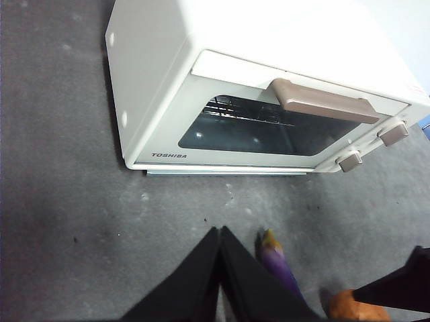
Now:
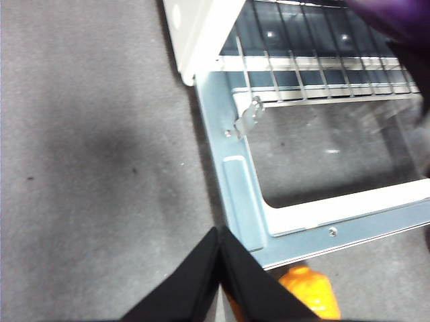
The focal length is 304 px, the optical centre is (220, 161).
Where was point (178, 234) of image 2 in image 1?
[110, 297]
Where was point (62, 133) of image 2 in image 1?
[13, 205]
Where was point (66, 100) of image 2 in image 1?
[20, 177]
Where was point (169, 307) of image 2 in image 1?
on the gripper
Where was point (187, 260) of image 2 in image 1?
on the gripper
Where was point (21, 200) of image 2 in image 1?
out of view
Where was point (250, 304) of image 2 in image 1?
on the gripper
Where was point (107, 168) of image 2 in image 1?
[50, 237]
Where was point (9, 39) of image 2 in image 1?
out of view
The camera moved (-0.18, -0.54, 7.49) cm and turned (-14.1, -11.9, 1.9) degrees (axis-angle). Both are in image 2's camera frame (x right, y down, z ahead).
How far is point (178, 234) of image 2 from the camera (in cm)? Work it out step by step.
Same point in image 1: (110, 297)
Lens distortion: small
Without the rotation = (110, 297) rotated by (14.1, 11.9, -1.9) degrees = (186, 212)
Shift in y = 212 − 234 = -22 px
Pixels from centre = 212 − 161 = 51 px
Depth = (focal length × move down − pixels from centre × move ahead) / shift = (304 × (-0.54) − 51 × 7.49) / (-22) = (-164.16 − 381.99) / (-22) = -546.15 / (-22) = 24.8 cm
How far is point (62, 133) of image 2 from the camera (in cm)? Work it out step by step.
Same point in image 1: (13, 205)
Lens distortion: small
Without the rotation = (13, 205) rotated by (14.1, 11.9, -1.9) degrees = (96, 134)
Shift in x = 96 − 62 = 34 px
Pixels from centre = 96 − 220 = -124 px
Depth = (focal length × move right − pixels from centre × move ahead) / shift = (304 × (-0.18) − (-124) × 7.49) / 34 = (-54.72 − (-928.76)) / 34 = 874.04 / 34 = 25.7 cm
